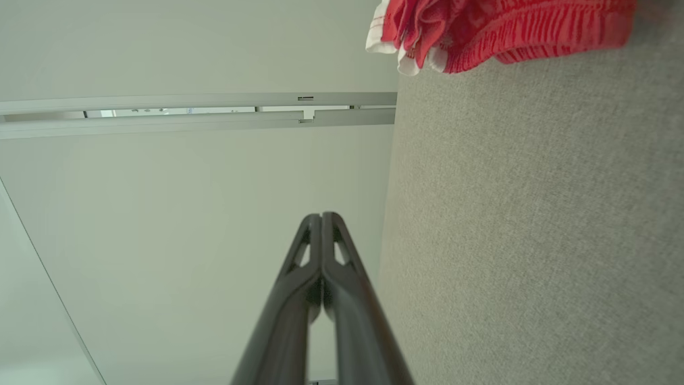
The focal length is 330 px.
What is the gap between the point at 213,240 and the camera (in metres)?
0.866

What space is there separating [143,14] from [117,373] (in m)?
1.099

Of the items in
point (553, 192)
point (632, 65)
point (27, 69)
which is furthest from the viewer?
point (27, 69)

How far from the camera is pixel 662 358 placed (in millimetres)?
139

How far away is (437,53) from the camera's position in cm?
19.7

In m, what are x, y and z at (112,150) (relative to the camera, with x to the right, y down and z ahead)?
(-0.527, -0.097, 0.718)

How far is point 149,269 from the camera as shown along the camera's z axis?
2.844 feet

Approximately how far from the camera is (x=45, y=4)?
0.593 metres

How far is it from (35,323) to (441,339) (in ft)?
3.858

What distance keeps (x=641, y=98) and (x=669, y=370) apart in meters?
0.109

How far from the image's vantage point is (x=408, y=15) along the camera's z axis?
170 millimetres

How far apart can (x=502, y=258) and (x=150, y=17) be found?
753 millimetres

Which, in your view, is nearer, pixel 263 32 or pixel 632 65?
pixel 632 65

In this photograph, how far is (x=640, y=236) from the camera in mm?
144

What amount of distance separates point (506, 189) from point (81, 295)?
1101mm

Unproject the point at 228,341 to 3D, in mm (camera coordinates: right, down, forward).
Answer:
(-362, 478, 1031)

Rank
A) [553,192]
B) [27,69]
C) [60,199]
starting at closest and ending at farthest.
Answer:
[553,192]
[27,69]
[60,199]

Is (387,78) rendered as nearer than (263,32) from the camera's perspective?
No

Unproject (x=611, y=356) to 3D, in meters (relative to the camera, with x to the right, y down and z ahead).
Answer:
(0.124, 0.076, 0.160)

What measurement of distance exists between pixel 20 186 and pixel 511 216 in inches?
39.28

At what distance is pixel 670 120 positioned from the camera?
0.130 meters

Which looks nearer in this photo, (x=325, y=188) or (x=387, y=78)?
(x=387, y=78)

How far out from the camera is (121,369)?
3.341 feet
